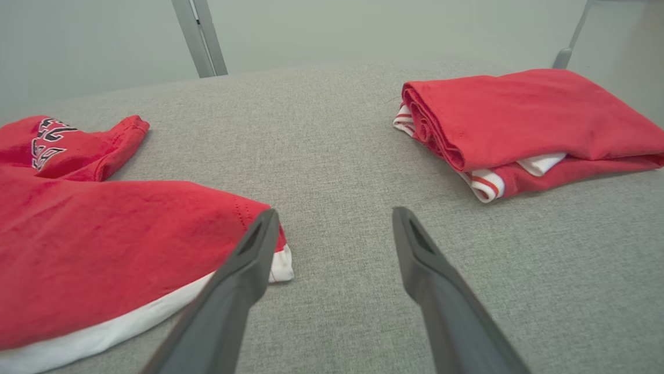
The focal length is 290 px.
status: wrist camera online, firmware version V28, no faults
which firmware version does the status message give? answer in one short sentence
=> the firmware version is V28.
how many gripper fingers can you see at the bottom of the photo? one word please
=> two
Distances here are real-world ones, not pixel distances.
How much distance lies between point x=310, y=96 and point x=292, y=2, point to point?
=> 0.470 m
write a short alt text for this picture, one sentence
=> a gripper reaches over a grey surface with red and white clothing on either side.
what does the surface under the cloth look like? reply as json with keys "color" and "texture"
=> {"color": "grey", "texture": "woven fabric"}
what is distance of point x=310, y=96 to the camera
=> 0.341 m
